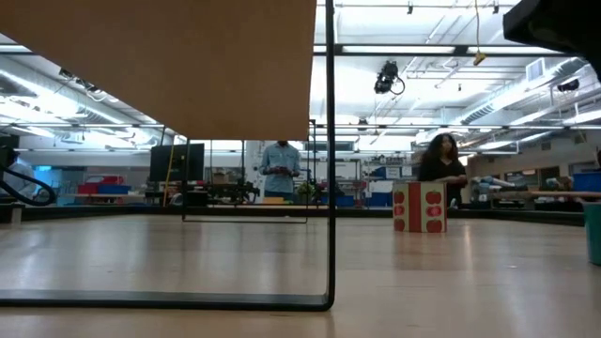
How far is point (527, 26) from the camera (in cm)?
17.4
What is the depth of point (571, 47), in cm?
17.2
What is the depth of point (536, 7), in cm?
16.4
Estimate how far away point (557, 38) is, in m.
0.17
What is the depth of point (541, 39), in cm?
17.0
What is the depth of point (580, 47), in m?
0.15
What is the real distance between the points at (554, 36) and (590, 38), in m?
0.02
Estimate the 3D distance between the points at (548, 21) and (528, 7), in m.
0.02
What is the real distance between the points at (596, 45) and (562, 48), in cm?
5.1
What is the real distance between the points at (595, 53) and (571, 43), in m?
0.01
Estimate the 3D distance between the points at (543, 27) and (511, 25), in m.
0.02
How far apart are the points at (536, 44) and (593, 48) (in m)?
0.05
